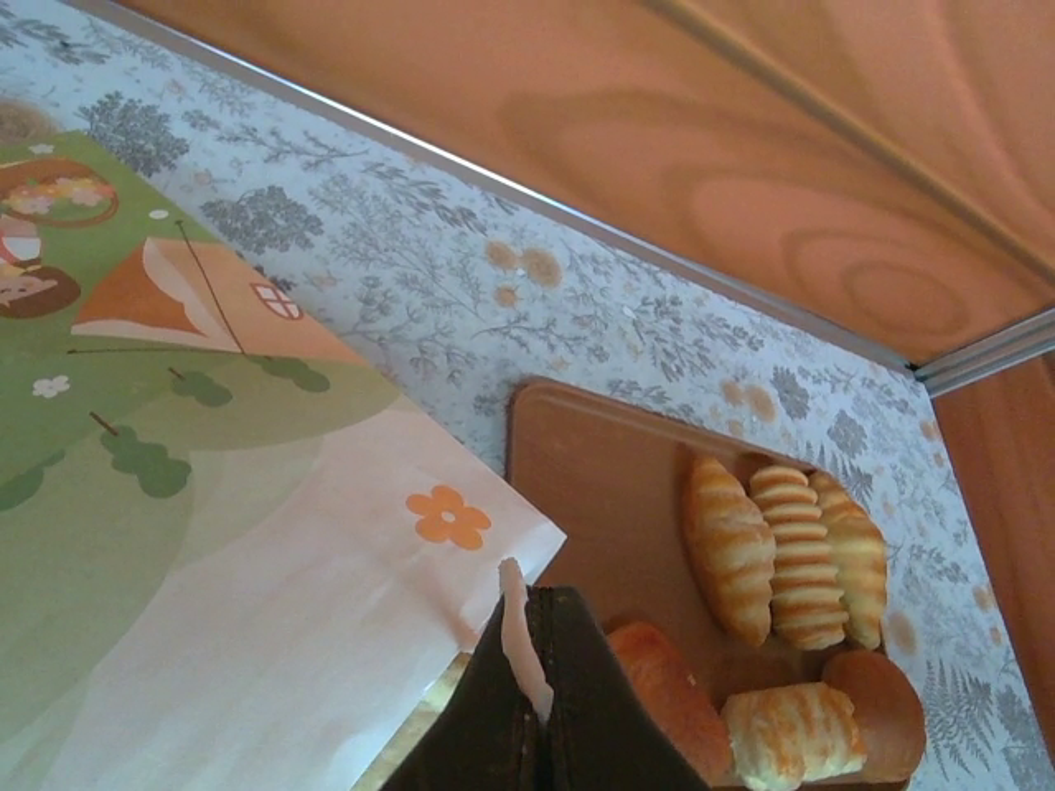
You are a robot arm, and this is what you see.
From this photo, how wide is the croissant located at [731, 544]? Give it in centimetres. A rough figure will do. 6 cm
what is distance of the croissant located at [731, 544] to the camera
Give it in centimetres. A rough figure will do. 47 cm
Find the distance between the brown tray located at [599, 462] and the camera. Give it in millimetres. 483 mm
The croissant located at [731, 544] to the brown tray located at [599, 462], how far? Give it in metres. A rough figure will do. 0.11 m
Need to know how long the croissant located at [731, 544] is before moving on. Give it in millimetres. 117 mm
